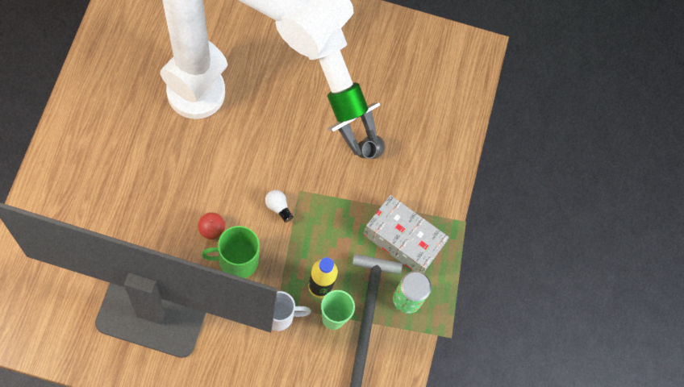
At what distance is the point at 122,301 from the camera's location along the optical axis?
2170 mm

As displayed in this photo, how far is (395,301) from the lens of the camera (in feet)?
7.250

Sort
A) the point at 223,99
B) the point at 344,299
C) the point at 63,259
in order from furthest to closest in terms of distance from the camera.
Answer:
the point at 223,99 → the point at 344,299 → the point at 63,259

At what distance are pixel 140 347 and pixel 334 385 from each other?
1.393 feet

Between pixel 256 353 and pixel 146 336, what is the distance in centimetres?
23.8

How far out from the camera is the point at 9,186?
3.144 m

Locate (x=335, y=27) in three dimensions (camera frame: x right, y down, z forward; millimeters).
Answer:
(-11, -314, 1898)

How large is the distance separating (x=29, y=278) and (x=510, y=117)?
180.6 cm

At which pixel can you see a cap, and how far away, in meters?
[367, 149], 2.012 meters

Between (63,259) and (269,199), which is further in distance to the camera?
(269,199)

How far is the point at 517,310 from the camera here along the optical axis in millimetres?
3165

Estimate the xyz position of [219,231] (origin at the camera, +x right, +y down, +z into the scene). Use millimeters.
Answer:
(-270, 85, 2212)

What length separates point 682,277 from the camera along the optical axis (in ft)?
10.689

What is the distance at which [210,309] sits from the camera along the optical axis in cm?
200.9

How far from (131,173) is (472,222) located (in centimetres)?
133.2

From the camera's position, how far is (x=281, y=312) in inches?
86.70

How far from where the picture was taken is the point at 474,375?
3.079m

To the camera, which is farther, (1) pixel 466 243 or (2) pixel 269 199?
(1) pixel 466 243

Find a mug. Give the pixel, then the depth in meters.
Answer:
(286, 311), 2.204 meters
